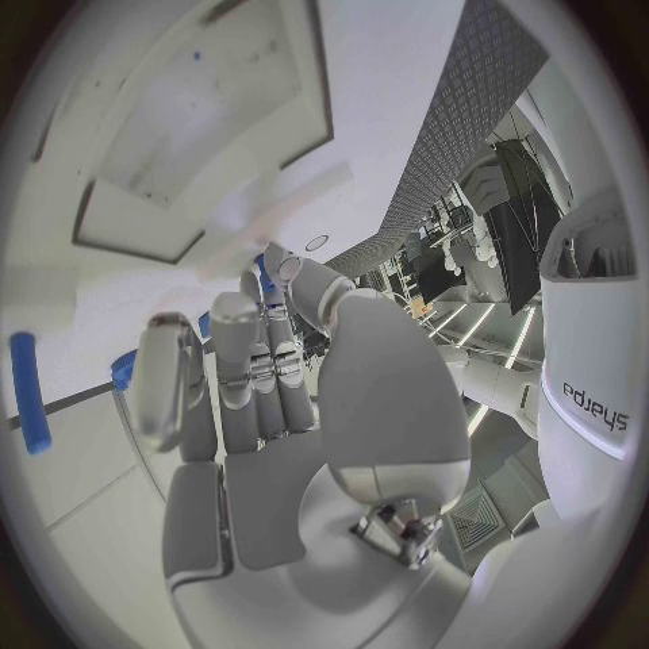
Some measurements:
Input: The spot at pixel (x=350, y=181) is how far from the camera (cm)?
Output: About 10.0 centimeters.
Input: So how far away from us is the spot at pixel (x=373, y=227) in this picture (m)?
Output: About 0.210 meters.
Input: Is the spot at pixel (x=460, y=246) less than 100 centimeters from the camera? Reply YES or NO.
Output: NO.
